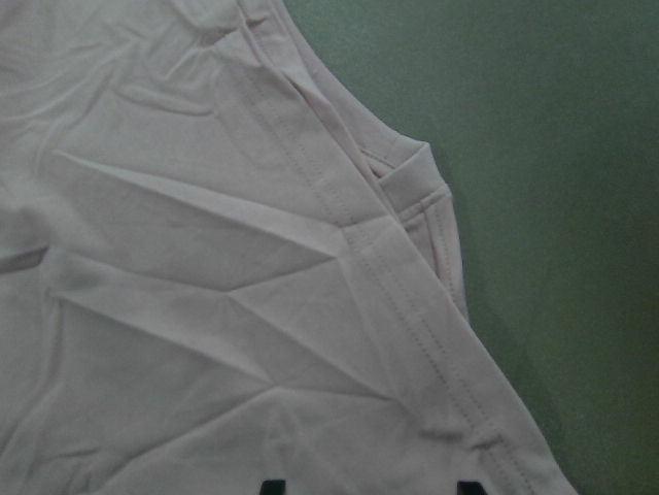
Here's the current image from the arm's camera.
Looking at this photo, is pixel (x=321, y=446) farther from the camera than pixel (x=217, y=57)? Return a boolean.
false
Determine the distance from pixel (x=523, y=451) to pixel (x=73, y=367). Use mm. Digits only.
169
Say the depth of pixel (x=125, y=353). Use mm. Digits only.
182
